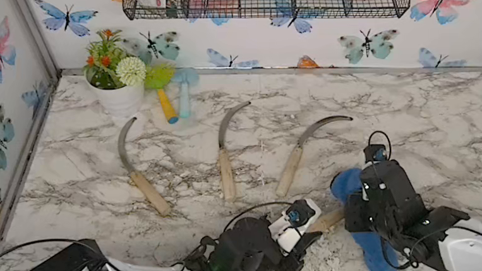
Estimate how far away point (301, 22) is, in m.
1.173
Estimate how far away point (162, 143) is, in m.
1.092
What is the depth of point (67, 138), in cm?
109.7
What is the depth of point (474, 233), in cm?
58.4
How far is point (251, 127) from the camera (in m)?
1.119
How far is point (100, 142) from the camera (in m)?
1.095
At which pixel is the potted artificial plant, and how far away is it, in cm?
(115, 76), 102.3 cm
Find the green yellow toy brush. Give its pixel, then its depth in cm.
(158, 78), 119.7 cm
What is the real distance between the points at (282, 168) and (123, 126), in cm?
38.7
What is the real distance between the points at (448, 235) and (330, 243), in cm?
35.9
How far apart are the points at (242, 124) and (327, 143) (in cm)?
20.2
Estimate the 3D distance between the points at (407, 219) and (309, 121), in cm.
47.6
